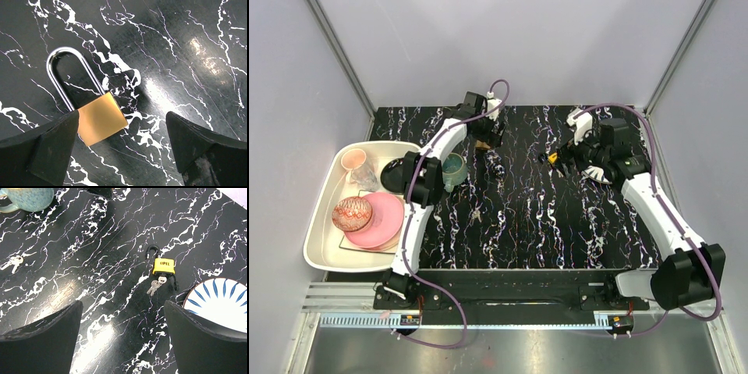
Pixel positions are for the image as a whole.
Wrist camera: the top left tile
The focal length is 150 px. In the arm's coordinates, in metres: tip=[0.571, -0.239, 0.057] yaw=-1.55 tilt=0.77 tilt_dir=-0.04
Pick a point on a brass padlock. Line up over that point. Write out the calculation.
Brass padlock: at (102, 118)
Going straight down, the gripper lands at: (120, 109)
Offset right in the picture ≈ -0.021 m
Offset up in the picture ≈ -0.011 m
Picture right, in the arm's axes = (cos(yaw), sin(yaw)) = (cos(-1.55), sin(-1.55)) = (0.021, -1.000)
Picture up, in the arm's axes = (-sin(yaw), cos(yaw)) = (1.000, 0.021)
Move = offset right × picture right + offset up × picture up = -0.021 × (0.021, -1.000) + (-0.011) × (1.000, 0.021) = (-0.011, 0.021) m
Target = tip + move = (0.571, -0.239) + (-0.011, 0.021) = (0.560, -0.218) m
Distance to move = √((-0.011)² + 0.021²) = 0.024 m
Lined up before the move (within 0.02 m)? 0.024 ≥ 0.02, so no
